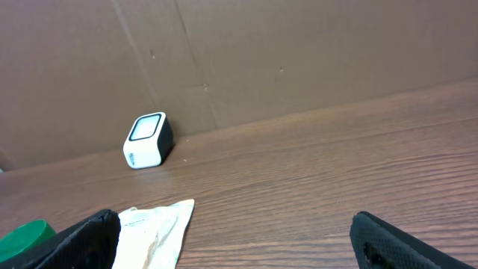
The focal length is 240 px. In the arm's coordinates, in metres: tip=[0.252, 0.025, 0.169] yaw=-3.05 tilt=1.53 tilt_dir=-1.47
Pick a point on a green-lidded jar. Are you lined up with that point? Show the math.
Green-lidded jar: pixel (35, 231)
Going straight down, the gripper lands: below the image
Gap right in the image ≈ -0.290 m
Gap up in the image ≈ 0.142 m
Image right, in the arm's axes = (cos(yaw), sin(yaw)) = (cos(-3.05), sin(-3.05)) = (-0.996, -0.091)
Image up, in the arm's axes = (-sin(yaw), cos(yaw)) = (0.091, -0.996)
Move = gap right × image right + gap up × image up = -0.290 × (-0.996, -0.091) + 0.142 × (0.091, -0.996) = (0.302, -0.115) m
New position = tip + move = (0.252, 0.025) + (0.302, -0.115) = (0.554, -0.090) m
Length of the move = √(0.302² + (-0.115)²) = 0.323 m
Lined up (within 0.02 m)? 0.323 ≥ 0.02, so no
